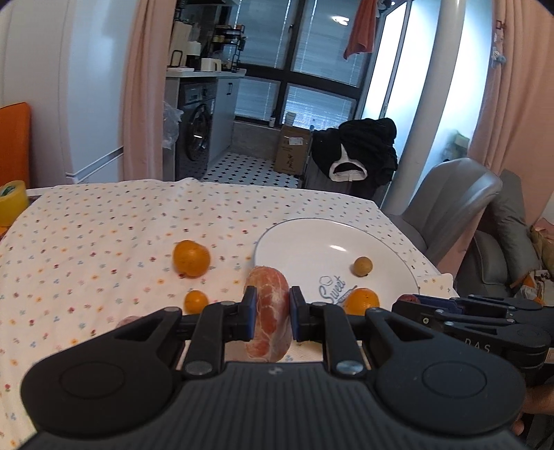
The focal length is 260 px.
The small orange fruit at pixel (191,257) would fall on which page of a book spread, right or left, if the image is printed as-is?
left

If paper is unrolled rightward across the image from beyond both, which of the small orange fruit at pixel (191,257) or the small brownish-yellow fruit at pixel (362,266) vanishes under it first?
the small orange fruit

